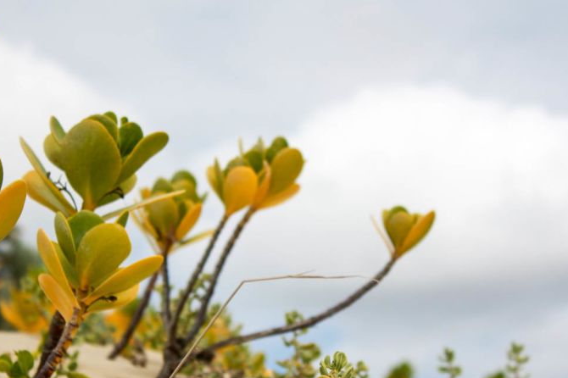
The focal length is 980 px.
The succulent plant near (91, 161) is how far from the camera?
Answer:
32.0 inches.
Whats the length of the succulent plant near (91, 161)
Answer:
4.9 inches.
